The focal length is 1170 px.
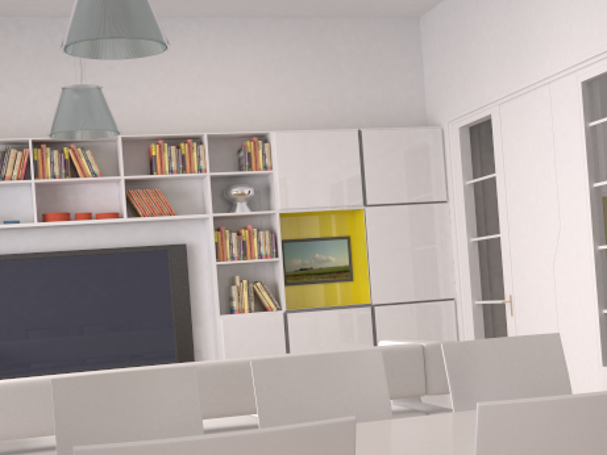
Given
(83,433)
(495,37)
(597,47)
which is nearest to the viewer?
(83,433)

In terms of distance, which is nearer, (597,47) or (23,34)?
(597,47)

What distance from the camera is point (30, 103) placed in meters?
9.54

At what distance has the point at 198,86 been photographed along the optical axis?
9.86 m

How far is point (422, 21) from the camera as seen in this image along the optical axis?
10306 mm

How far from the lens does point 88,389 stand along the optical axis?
154 inches

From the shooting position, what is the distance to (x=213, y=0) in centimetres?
938

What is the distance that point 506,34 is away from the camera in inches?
337

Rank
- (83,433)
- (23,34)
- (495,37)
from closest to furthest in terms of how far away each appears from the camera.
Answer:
(83,433), (495,37), (23,34)

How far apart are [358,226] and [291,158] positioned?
845 mm

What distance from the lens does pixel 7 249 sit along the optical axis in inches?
367

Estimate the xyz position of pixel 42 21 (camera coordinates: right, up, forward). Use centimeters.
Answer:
(-207, 164, 961)

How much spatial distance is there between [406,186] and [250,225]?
1.35m

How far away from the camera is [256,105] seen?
32.7 ft

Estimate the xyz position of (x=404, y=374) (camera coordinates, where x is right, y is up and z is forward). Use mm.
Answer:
(500, -724, 5714)

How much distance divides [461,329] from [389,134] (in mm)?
1749

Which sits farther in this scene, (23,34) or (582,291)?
(23,34)

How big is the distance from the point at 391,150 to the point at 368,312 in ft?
4.51

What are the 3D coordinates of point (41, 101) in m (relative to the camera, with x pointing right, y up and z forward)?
(-2.07, 1.00, 9.56)

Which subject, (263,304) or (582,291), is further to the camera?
(263,304)

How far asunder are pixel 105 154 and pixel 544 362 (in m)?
5.93

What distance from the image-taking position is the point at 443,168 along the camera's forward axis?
390 inches

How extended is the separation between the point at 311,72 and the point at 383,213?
139 cm
